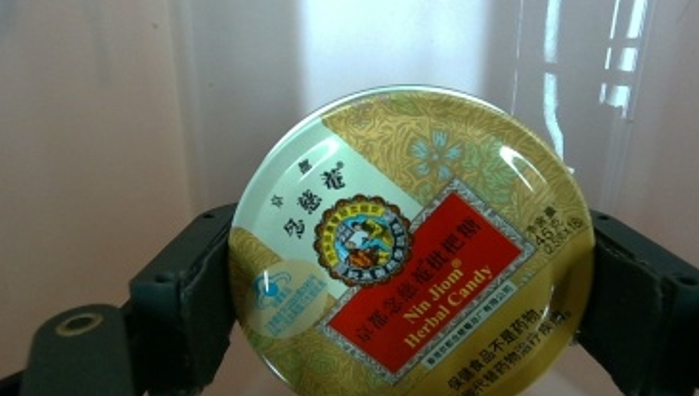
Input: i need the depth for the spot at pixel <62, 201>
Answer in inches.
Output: 5.5 inches
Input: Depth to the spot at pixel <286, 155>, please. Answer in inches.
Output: 2.7 inches
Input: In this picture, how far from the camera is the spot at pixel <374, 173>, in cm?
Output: 6.7 centimetres
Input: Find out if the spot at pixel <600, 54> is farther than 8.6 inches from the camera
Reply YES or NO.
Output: NO
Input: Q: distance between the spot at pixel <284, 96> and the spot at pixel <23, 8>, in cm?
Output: 7.8 centimetres
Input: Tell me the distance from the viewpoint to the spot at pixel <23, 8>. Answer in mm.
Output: 122 millimetres
